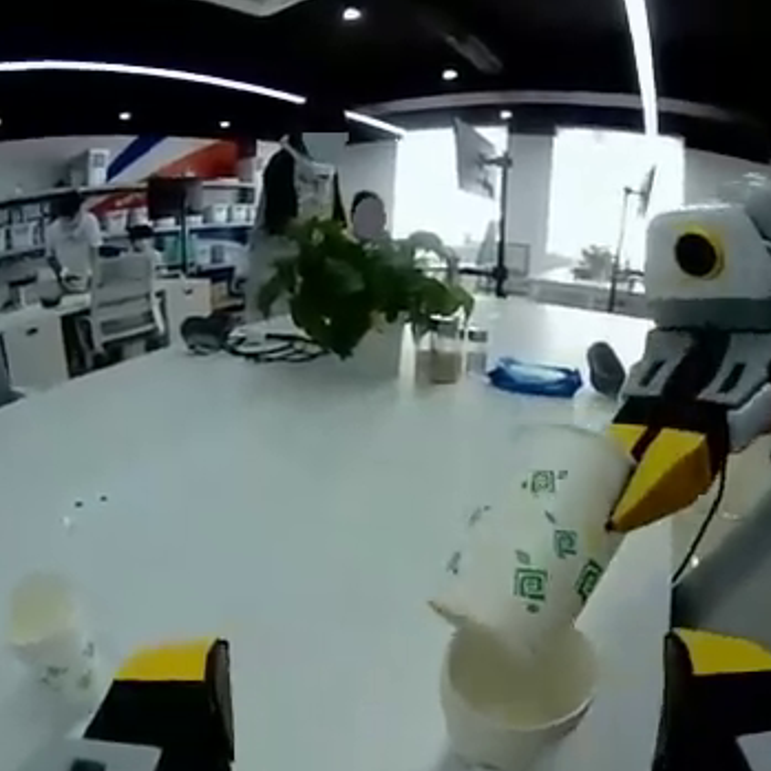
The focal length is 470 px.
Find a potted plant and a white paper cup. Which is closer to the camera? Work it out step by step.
Potted plant: at (347, 286), depth ≈ 75.6 cm
White paper cup: at (509, 705), depth ≈ 18.1 cm
Compare the depths: 18.1 < 75.6
Closer: white paper cup
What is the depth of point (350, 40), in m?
3.297
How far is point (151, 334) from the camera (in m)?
2.593
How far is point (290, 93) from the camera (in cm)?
389.5
